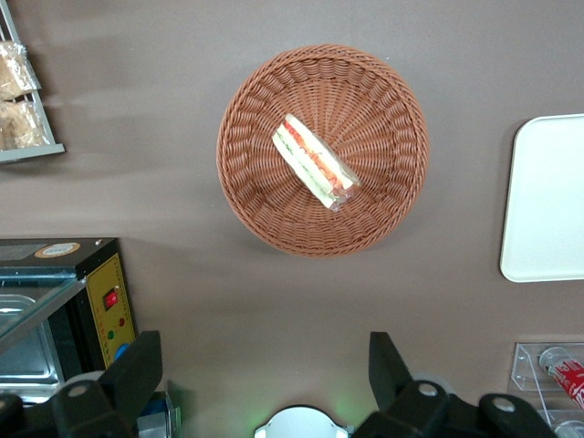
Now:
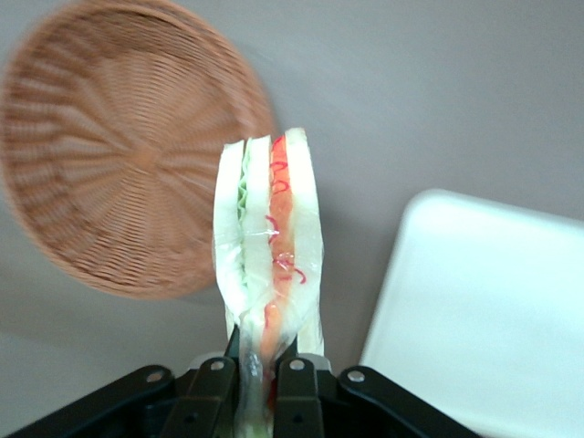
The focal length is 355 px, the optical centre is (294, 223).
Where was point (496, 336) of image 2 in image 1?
out of view
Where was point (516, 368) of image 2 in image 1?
out of view
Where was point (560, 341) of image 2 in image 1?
out of view
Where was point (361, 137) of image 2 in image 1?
[469, 95]
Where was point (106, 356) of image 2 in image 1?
[311, 307]
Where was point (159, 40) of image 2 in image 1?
[317, 71]
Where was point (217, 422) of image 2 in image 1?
on the gripper
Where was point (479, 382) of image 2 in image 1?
out of view
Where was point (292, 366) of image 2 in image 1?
on the gripper
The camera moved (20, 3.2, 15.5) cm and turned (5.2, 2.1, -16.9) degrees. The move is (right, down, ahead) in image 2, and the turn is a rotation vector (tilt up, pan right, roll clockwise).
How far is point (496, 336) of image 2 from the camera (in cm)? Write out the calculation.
Same point in image 1: out of view, so can't triangulate
Depth ~ 40.5 cm
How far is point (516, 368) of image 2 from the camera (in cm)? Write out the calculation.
Same point in image 1: out of view, so can't triangulate
Depth ~ 41.0 cm
